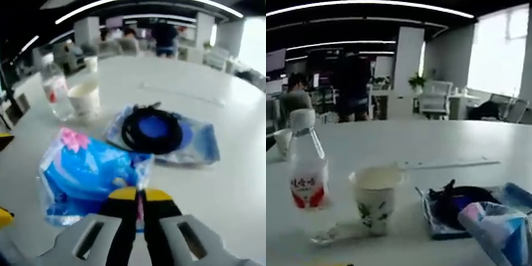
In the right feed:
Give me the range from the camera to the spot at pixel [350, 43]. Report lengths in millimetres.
Around 5650 mm
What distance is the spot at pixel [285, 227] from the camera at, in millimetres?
Around 278 mm
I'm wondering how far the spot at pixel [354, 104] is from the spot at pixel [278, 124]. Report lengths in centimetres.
Around 99.3 cm
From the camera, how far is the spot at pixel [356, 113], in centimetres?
Around 262.2 cm
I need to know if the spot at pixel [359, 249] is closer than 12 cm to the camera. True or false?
False
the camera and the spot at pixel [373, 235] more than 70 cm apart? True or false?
False
